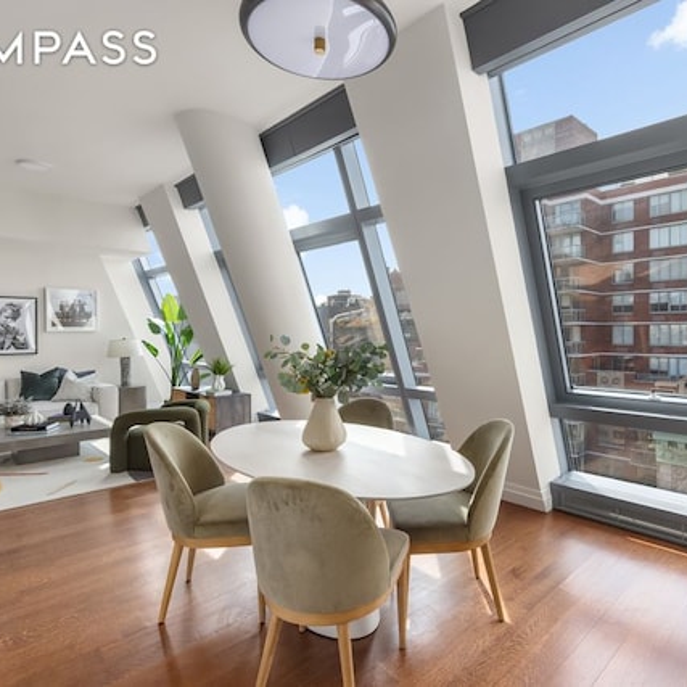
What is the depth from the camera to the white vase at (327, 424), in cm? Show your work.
Edge pixels: (324, 397), (324, 452)
Real span across the line of sight ≈ 27.1 cm
Span in pixels = 452 − 397 = 55 px
Focal length ≈ 490 px
Depth = focal length × real span / span in pixels = 490 × 27.1 / 55 = 241.4 cm
